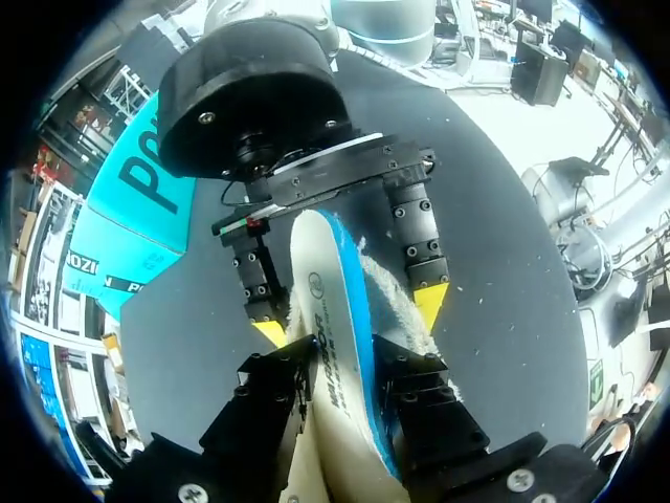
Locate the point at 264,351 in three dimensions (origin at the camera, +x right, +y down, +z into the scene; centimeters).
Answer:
(-6.8, 9.6, 19.3)

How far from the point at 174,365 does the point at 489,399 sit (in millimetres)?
368

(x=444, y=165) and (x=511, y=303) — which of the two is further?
(x=444, y=165)

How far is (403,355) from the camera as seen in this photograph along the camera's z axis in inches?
3.49

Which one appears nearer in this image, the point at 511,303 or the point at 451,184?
the point at 511,303

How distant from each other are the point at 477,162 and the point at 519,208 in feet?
0.249

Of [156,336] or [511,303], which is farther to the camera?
[156,336]

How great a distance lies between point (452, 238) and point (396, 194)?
0.306 ft

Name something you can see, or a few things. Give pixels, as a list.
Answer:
- white insole (330, 272)
- fleece-lined shoe (403, 314)

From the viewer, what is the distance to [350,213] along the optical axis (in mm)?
227

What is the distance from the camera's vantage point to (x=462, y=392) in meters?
0.120

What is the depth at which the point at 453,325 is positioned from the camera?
0.485 ft

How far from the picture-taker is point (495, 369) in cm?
11.8

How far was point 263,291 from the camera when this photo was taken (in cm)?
15.0

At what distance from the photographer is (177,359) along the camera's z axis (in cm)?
22.8

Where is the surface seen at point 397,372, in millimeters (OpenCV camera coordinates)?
(26, 49, 79)

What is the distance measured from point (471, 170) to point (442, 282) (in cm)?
16.3

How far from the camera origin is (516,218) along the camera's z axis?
16.3 cm
